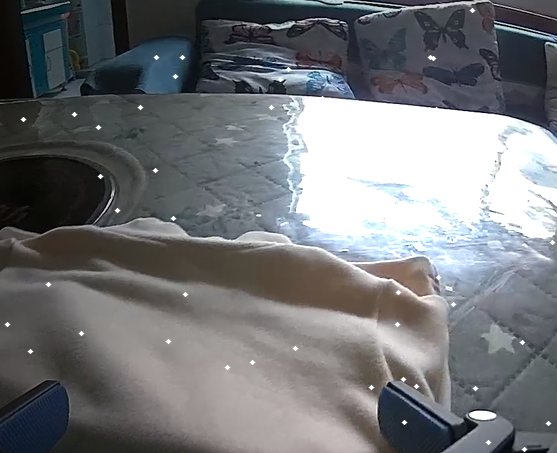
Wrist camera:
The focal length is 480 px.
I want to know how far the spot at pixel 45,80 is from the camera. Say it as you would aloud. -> three thousand one hundred forty-two millimetres
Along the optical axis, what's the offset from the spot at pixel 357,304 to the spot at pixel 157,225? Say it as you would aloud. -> sixty-five millimetres
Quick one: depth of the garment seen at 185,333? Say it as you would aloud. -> two hundred seven millimetres
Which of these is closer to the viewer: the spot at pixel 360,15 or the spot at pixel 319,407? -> the spot at pixel 319,407
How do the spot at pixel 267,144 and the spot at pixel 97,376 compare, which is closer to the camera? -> the spot at pixel 97,376
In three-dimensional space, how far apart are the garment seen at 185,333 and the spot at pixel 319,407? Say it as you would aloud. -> seventy-two millimetres
